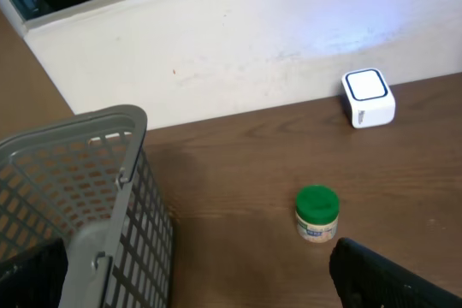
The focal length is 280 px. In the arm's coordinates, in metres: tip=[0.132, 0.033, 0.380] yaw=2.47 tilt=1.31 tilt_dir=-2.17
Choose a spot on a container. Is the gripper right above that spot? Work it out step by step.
Container: at (316, 212)
Where the gripper would land: below the image
Offset right in the image ≈ 0.116 m
Offset up in the image ≈ 0.216 m
Image right, in the arm's axes = (cos(yaw), sin(yaw)) = (cos(2.47), sin(2.47)) = (-0.783, 0.622)
Image up, in the arm's axes = (-sin(yaw), cos(yaw)) = (-0.622, -0.783)
Move = offset right × image right + offset up × image up = 0.116 × (-0.783, 0.622) + 0.216 × (-0.622, -0.783) = (-0.225, -0.097) m
Target = tip + move = (0.132, 0.033) + (-0.225, -0.097) = (-0.093, -0.064) m
Length of the move = √((-0.225)² + (-0.097)²) = 0.245 m
Lined up (within 0.02 m)? 0.245 ≥ 0.02, so no
